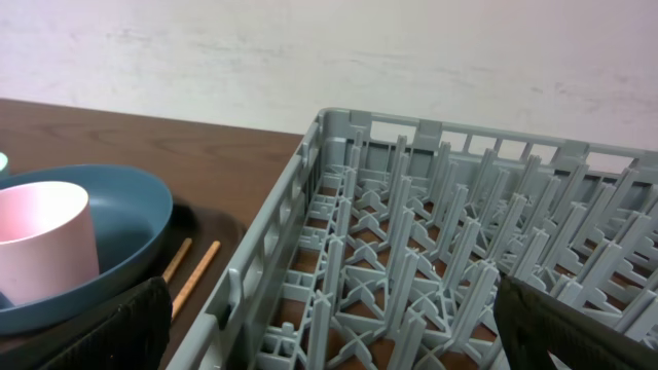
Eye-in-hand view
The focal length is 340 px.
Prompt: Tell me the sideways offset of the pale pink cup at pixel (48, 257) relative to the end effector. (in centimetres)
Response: left by 19.2 centimetres

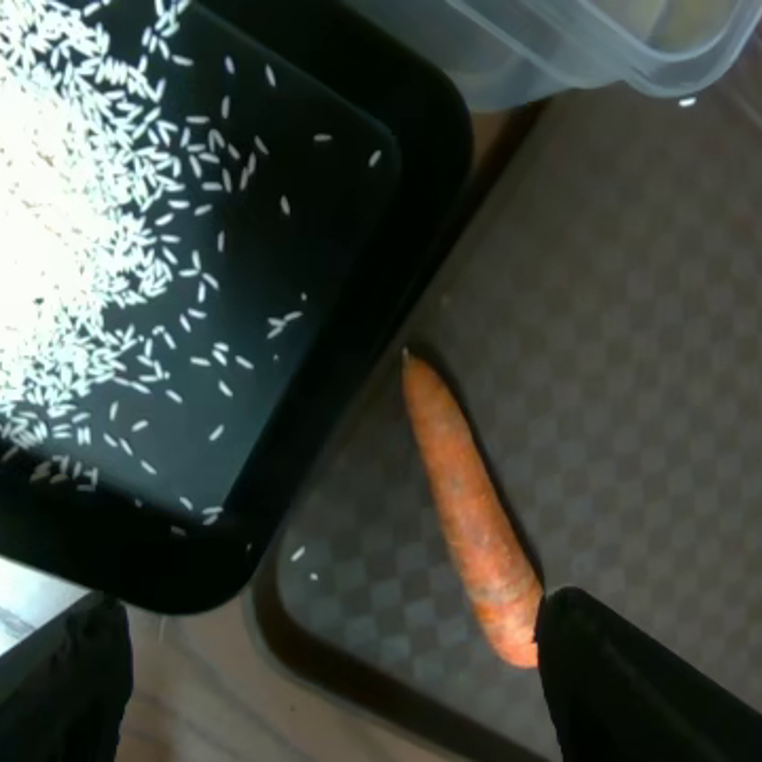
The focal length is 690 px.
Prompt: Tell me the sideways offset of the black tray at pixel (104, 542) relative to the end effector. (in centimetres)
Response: left by 7.5 centimetres

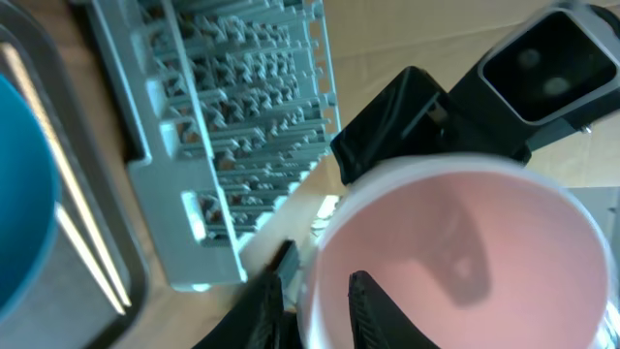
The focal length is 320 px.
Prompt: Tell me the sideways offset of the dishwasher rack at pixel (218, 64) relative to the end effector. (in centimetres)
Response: left by 13.3 centimetres

